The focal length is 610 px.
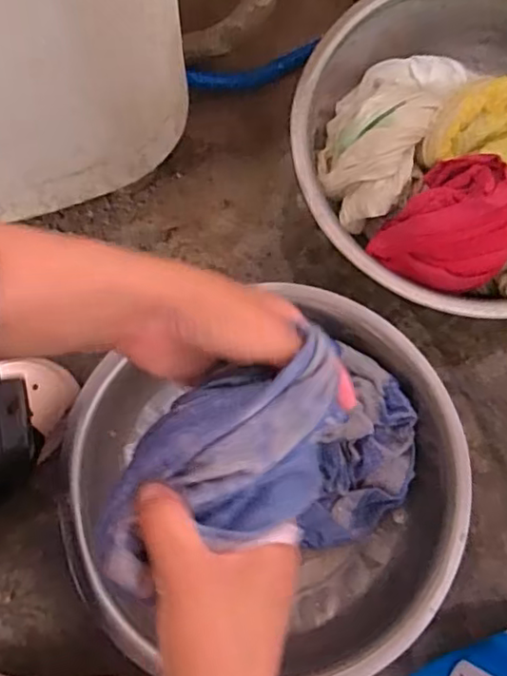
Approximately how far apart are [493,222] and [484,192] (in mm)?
27

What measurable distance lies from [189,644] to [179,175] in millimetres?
573

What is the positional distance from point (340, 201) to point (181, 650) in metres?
0.485

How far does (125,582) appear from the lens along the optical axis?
25.4cm

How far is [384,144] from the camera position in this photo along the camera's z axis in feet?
1.918

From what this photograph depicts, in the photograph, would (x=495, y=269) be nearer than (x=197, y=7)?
Yes

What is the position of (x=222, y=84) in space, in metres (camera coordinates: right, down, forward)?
(-0.035, -0.296, 0.731)

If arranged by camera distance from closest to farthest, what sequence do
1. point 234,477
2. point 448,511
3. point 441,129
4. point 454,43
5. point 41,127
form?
point 234,477, point 41,127, point 448,511, point 441,129, point 454,43

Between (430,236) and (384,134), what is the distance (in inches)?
4.22

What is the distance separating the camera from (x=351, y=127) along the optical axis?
628mm

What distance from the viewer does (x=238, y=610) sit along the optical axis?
243 millimetres

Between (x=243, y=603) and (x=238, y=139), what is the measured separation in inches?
23.28

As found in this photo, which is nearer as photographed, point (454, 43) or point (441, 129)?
point (441, 129)

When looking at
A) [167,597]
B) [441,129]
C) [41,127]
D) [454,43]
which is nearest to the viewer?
[167,597]

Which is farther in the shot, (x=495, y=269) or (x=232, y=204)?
(x=232, y=204)

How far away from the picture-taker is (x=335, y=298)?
0.573 m

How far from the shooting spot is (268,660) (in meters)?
0.234

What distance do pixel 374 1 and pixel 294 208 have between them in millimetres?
219

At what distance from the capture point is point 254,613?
243 mm

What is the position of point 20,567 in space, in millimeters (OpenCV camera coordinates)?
(-234, 232, 614)

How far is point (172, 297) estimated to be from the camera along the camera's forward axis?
0.893 ft

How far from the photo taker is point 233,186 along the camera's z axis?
28.18 inches

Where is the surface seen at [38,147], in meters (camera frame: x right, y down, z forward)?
(-0.158, -0.140, 0.465)
